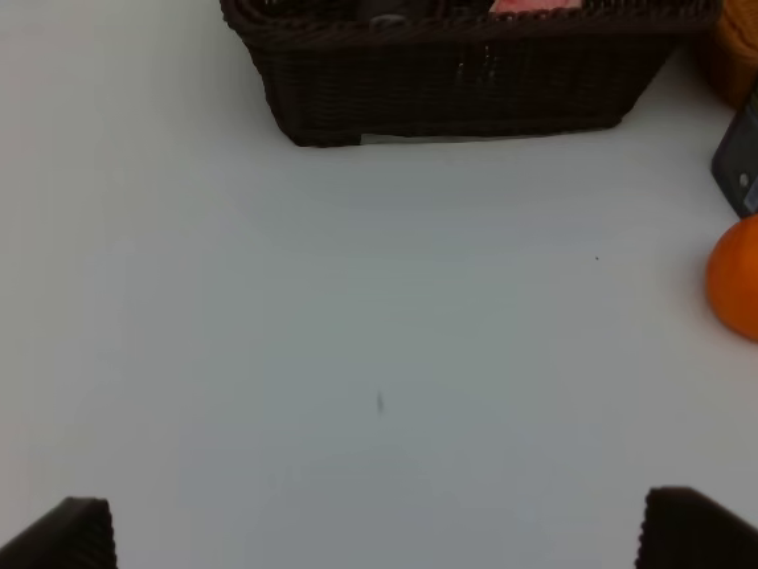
Is the orange located at <742, 277> found on the right side of the jaws from the camera's view?
Yes.

How much further along its pointing direction must the tool tip go to reach the level of the orange located at <742, 277>? (in inches)
12.4

